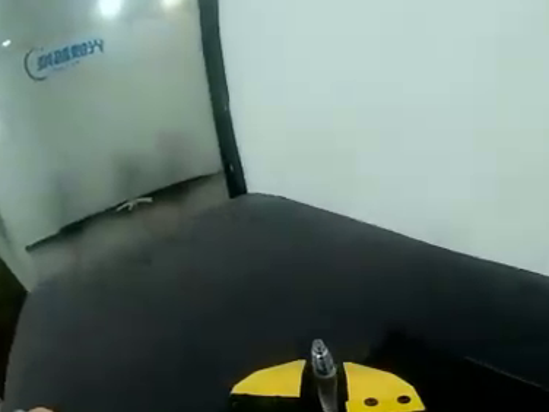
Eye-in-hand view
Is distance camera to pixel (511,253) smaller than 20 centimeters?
no
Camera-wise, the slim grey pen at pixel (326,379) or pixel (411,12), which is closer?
Closer: the slim grey pen at pixel (326,379)
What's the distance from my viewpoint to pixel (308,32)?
Roughly 52.0 centimeters.
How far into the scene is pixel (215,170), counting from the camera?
Estimated at 96.0 centimeters.
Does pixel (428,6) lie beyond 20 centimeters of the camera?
yes
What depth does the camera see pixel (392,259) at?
The camera is 42.4 centimeters from pixel (392,259).
